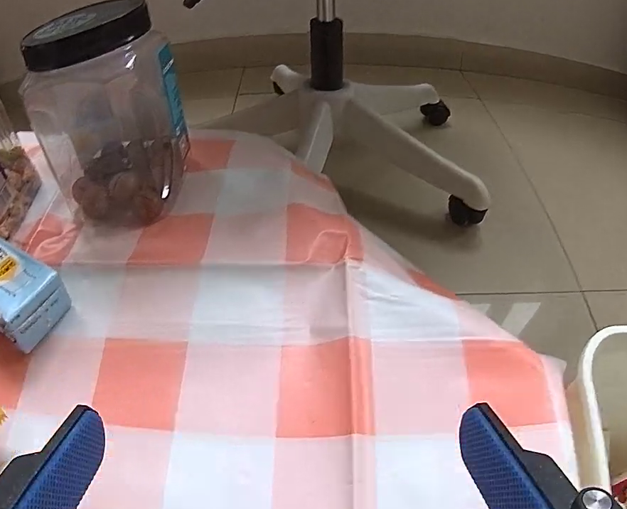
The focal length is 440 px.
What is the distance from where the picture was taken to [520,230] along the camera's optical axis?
2.262ft

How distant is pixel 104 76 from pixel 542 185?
0.789 metres

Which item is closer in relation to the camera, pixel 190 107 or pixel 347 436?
pixel 347 436

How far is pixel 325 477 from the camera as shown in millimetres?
198

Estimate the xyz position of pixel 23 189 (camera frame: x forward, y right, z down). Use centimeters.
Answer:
(33.1, -25.9, -6.4)

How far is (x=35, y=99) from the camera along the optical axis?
237 mm

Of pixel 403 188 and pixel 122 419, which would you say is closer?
pixel 122 419

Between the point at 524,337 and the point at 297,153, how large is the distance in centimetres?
41.7

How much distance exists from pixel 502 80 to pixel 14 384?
4.127ft

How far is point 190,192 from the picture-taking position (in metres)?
0.343

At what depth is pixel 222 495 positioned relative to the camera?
0.630 feet

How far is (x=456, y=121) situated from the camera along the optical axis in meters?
0.912

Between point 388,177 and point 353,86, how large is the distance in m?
0.173

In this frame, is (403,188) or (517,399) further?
(403,188)

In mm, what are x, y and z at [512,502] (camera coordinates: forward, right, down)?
(76, 44, 52)

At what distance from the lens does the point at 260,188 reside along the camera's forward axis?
13.44 inches

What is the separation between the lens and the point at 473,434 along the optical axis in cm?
10.0

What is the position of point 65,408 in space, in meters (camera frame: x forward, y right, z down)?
(0.220, -0.148, 0.090)

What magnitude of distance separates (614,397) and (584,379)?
5.33 inches

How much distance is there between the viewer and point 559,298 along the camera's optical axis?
1.959 feet

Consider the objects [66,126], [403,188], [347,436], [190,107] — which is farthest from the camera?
[190,107]

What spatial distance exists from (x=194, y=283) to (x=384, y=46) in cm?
102.3

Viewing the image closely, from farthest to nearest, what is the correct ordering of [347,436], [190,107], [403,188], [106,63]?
[190,107] → [403,188] → [106,63] → [347,436]
